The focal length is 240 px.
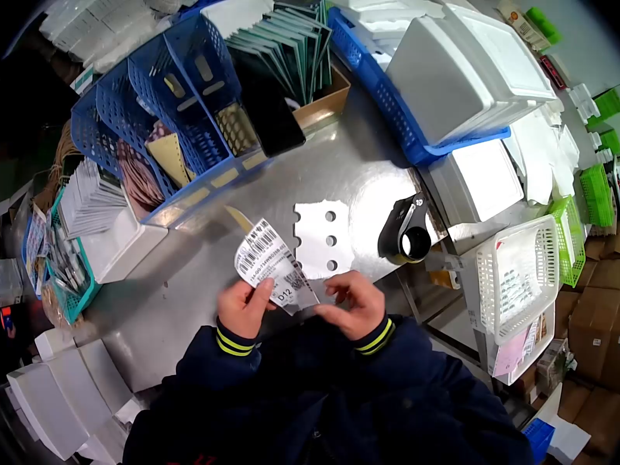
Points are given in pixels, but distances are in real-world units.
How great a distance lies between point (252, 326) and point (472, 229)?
62.5 cm

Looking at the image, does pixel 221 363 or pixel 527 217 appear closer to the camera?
pixel 221 363

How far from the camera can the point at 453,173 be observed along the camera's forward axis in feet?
1.56

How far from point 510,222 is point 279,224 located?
72.1 centimetres

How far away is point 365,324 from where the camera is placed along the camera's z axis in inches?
10.99

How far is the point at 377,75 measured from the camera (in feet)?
1.65

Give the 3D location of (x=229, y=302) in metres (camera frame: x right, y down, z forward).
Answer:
(-0.106, 0.091, 0.291)

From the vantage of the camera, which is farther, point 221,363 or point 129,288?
point 129,288

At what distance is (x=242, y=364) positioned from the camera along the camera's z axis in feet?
0.86

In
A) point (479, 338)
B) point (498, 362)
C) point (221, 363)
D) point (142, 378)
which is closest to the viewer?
point (221, 363)

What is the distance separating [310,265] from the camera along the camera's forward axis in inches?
21.16

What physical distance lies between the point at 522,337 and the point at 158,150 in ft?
3.49

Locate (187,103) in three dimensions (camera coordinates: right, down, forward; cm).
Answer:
(-31.7, -34.0, 49.3)

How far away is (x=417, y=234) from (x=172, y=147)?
0.57 m

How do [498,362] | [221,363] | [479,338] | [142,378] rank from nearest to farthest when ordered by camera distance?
[221,363] → [498,362] → [142,378] → [479,338]

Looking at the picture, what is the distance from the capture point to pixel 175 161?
1.374 feet

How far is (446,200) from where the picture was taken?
1.799 feet

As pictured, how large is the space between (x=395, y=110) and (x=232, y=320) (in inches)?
22.97

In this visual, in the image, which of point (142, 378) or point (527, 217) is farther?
point (527, 217)

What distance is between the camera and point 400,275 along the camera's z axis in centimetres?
111.5

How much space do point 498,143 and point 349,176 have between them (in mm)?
443

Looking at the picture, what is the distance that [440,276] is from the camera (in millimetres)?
1174

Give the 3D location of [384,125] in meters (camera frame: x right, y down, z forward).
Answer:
(0.204, -0.301, 0.594)
